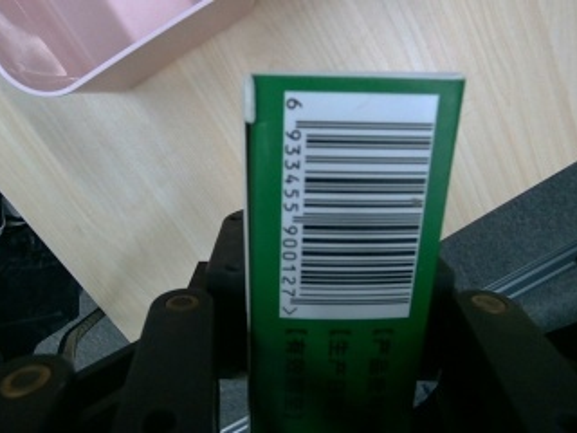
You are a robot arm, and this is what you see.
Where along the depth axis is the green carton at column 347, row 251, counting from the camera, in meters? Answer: 0.066 meters
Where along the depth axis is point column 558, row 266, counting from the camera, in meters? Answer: 1.201 meters
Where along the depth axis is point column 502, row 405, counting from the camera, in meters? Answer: 0.054 meters
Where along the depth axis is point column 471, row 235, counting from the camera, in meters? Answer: 1.165 meters
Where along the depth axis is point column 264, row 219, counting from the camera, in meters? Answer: 0.064 meters
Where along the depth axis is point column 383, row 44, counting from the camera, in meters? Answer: 0.331 meters
